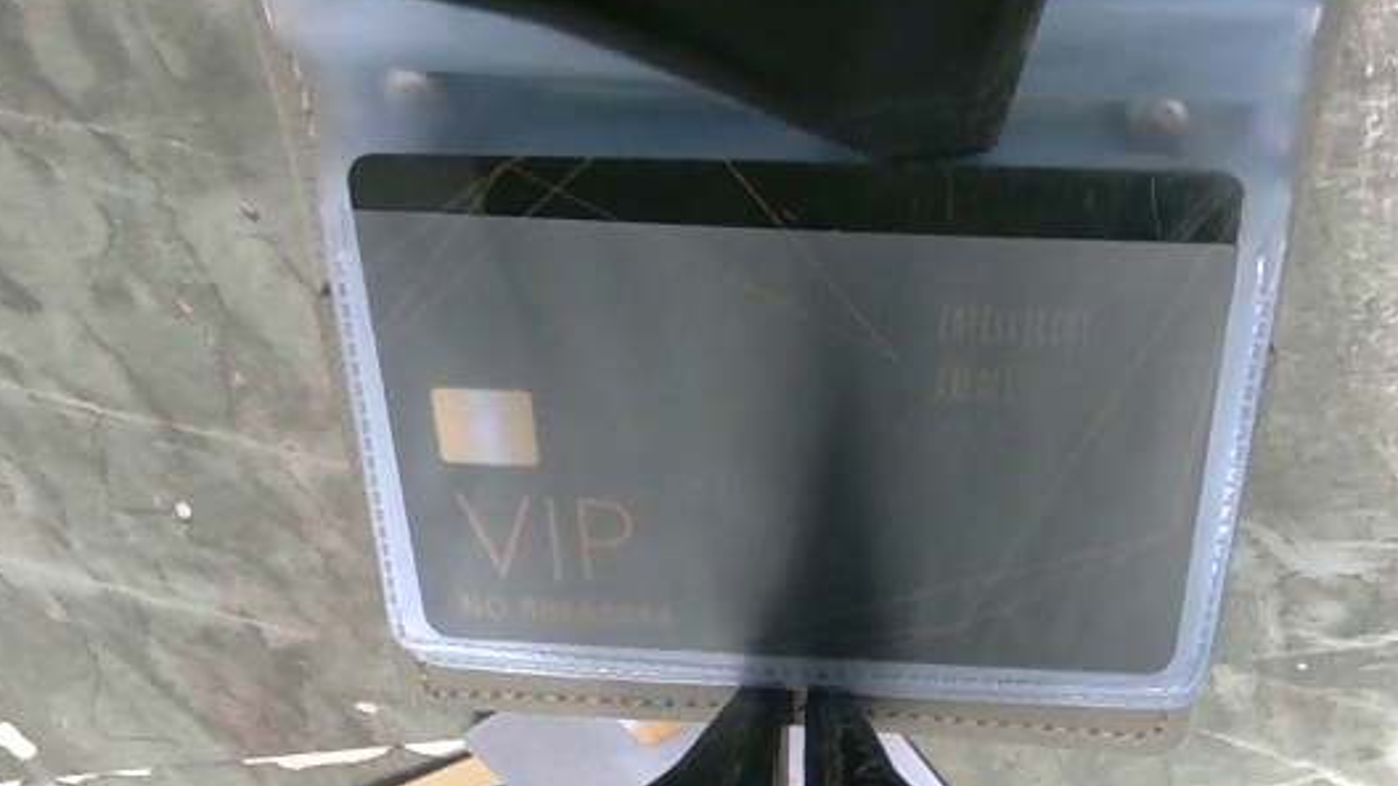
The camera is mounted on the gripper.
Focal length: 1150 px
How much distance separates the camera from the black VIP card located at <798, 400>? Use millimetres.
117 mm
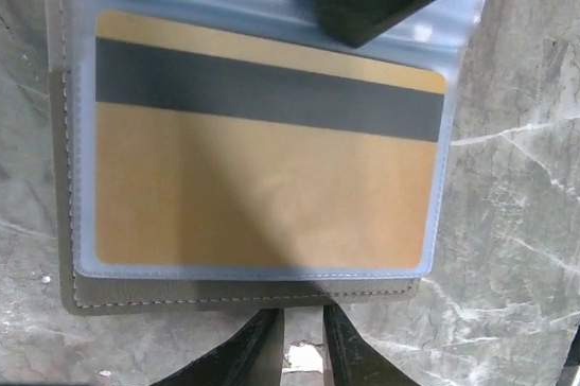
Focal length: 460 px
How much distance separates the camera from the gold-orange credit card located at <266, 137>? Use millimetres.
107 mm
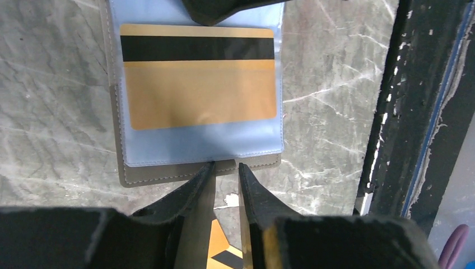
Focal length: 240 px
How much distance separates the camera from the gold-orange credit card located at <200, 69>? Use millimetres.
133 mm
